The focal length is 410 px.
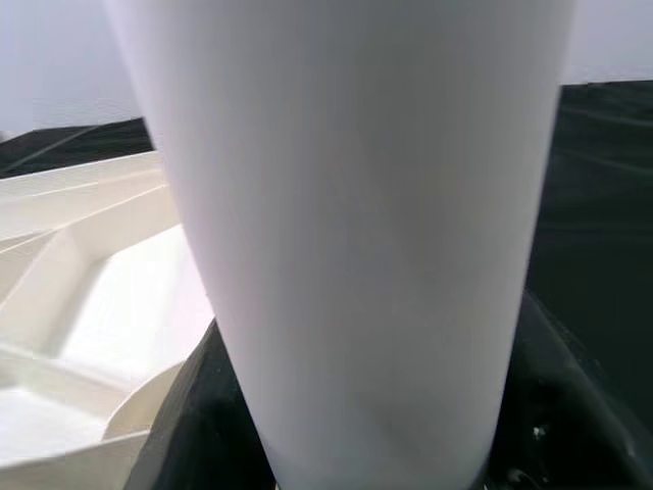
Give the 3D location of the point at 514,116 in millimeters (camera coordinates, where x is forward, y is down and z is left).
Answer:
(46, -14, -21)

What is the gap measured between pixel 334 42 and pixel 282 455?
5.5 cm

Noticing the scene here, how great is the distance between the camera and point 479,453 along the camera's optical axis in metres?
0.06

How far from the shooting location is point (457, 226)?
0.161ft

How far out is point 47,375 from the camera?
16.9cm

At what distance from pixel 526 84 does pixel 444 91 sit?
11mm

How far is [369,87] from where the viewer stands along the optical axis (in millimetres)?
41

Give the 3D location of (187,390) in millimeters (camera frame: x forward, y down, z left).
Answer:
(62, 23, 21)

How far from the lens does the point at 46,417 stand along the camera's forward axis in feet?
0.51

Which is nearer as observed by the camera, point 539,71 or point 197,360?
point 539,71

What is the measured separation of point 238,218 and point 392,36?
1.03 inches

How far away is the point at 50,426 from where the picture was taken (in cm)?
15.3

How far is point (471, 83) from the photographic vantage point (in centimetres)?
4.2

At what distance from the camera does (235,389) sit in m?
0.06

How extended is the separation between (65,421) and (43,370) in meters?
0.03

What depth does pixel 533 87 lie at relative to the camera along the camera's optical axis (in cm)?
4.6

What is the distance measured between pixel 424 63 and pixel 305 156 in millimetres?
15

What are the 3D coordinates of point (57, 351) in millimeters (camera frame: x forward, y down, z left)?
(186, 51, 123)

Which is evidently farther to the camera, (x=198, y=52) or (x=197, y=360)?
(x=197, y=360)
